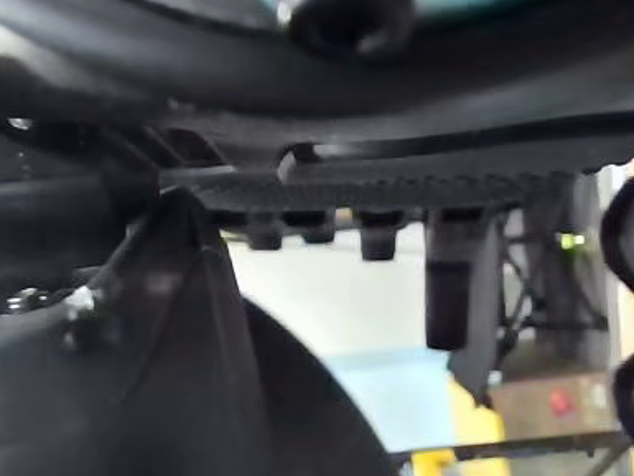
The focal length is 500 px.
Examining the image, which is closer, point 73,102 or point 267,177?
point 73,102

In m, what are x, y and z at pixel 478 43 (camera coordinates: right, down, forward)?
(0.017, -0.020, 0.055)

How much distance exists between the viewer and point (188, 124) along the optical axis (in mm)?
58

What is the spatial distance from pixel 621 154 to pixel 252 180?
5.2 cm

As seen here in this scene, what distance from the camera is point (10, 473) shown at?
5.3cm

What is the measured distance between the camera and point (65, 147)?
63mm

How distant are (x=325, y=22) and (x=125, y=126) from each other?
0.029m

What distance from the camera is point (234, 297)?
75 mm

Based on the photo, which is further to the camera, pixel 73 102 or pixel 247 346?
pixel 247 346

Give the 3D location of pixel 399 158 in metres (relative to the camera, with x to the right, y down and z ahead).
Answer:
(0.011, -0.011, 0.070)

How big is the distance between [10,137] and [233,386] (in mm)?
43

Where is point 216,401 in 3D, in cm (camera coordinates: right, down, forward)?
(-1.4, 2.2, 6.6)

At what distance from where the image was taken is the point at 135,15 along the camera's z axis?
0.050m

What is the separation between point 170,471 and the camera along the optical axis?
0.196 feet

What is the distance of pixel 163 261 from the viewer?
63 millimetres

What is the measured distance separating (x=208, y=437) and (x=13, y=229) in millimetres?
37

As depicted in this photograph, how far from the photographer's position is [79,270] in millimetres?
65

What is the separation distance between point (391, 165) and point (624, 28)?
0.097 ft

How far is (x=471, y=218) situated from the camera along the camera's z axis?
0.365ft
